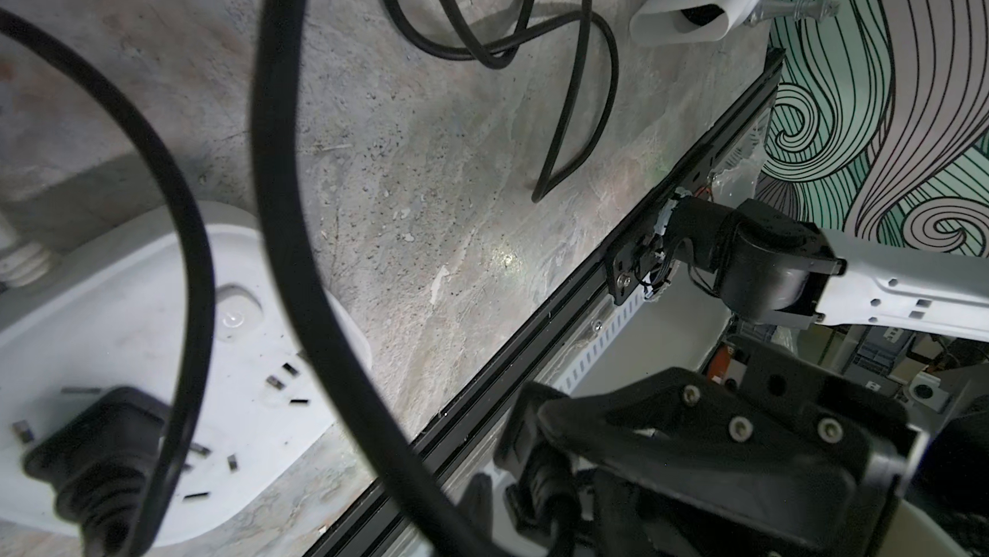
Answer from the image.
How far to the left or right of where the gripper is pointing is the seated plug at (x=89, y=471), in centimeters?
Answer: From here, 11.6 centimeters to the left.
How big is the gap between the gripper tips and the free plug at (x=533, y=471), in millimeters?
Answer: I'd put it at 5 millimeters.
